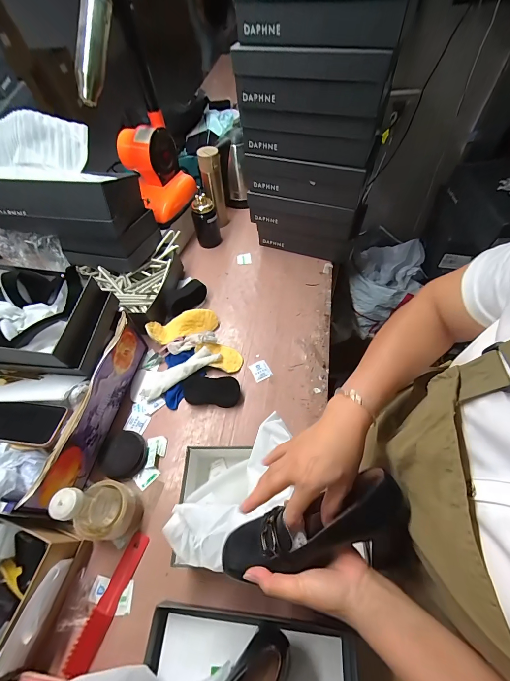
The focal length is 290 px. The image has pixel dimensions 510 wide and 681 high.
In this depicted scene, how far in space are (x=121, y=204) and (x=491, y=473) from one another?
0.775m

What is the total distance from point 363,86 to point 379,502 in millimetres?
680

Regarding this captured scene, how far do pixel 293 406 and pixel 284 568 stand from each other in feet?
1.151

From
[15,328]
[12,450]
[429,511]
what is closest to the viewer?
[429,511]

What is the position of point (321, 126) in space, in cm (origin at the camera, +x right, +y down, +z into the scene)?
(13.9, -45.0, 60.8)

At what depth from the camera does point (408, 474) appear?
30.5cm

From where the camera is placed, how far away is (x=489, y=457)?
218 mm

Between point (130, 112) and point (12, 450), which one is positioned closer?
point (12, 450)

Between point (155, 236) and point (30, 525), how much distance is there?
26.56 inches

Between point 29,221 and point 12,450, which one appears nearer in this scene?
point 12,450

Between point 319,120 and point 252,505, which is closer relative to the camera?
point 252,505

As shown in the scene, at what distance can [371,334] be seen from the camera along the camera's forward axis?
1.058m

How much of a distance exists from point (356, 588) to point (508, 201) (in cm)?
95.4

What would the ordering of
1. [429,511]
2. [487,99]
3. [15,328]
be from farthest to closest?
[487,99], [15,328], [429,511]

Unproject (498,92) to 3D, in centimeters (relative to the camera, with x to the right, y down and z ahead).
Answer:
(66.1, -67.0, 78.2)

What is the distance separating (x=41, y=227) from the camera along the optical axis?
68.5 cm

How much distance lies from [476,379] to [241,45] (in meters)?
0.683

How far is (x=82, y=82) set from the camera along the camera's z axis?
581 millimetres

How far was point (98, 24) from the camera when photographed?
1.820 ft

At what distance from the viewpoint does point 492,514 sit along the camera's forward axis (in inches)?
8.20

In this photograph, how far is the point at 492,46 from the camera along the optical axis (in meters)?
0.682

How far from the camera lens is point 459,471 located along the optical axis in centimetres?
22.7

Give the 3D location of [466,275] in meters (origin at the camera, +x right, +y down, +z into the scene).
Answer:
(0.224, -0.069, 0.307)
